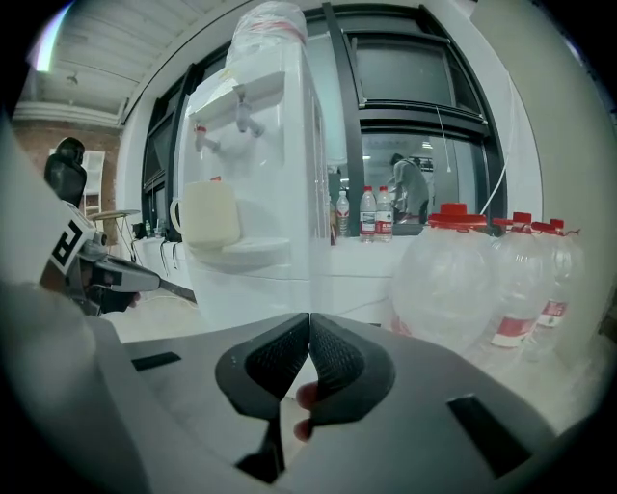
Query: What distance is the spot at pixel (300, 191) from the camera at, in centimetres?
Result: 19.2
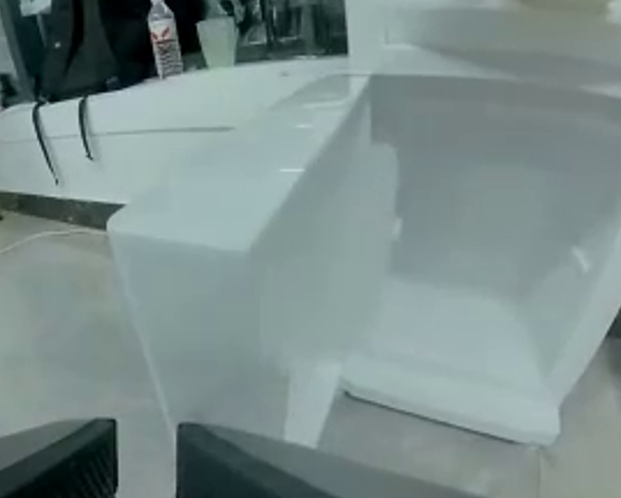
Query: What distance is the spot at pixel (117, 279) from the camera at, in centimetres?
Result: 68.9
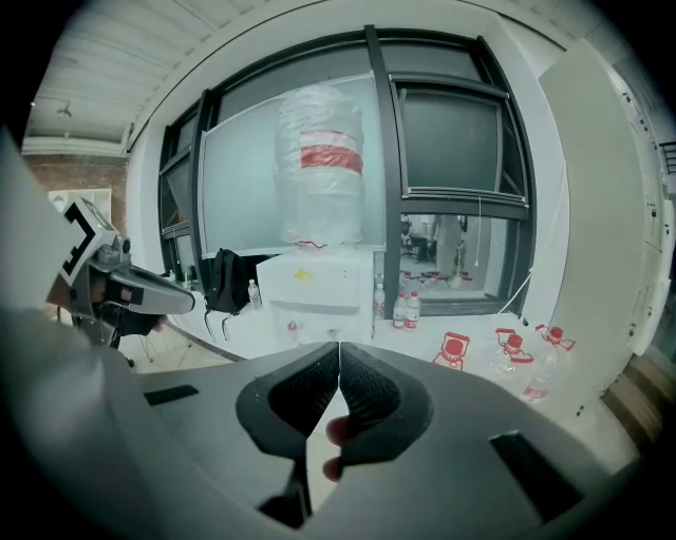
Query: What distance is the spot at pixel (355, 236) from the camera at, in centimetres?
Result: 43.8
